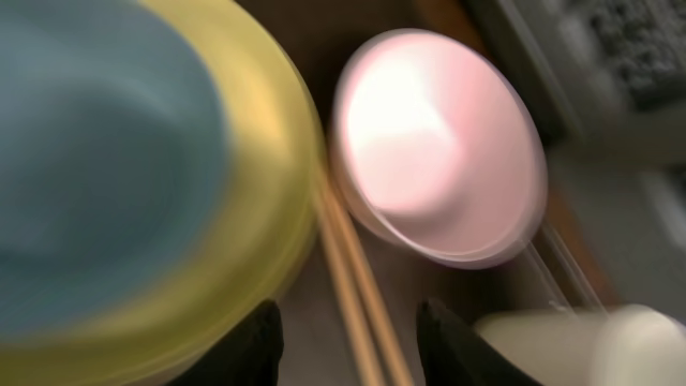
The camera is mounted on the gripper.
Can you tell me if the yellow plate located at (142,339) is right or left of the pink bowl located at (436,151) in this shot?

left

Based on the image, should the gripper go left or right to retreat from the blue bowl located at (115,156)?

right

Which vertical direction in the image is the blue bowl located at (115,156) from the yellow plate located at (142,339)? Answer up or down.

up

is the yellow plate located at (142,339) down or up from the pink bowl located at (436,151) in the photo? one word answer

down

